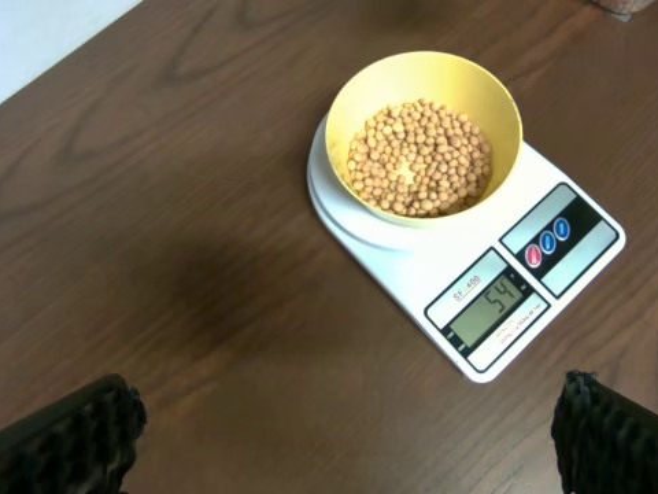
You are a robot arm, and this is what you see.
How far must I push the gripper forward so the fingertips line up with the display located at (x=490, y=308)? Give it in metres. 0.178 m
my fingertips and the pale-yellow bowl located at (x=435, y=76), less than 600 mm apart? Yes
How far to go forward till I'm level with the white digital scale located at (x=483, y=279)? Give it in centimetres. 19.1 cm
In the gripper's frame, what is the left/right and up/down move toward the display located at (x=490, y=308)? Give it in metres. Right: 0.093 m; down: 0.094 m
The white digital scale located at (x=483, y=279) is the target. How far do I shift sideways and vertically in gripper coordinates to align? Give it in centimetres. Right: 8.9 cm; down: 7.9 cm
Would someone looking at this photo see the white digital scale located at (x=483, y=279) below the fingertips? No
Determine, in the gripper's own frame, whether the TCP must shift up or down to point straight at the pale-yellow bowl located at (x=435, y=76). Up
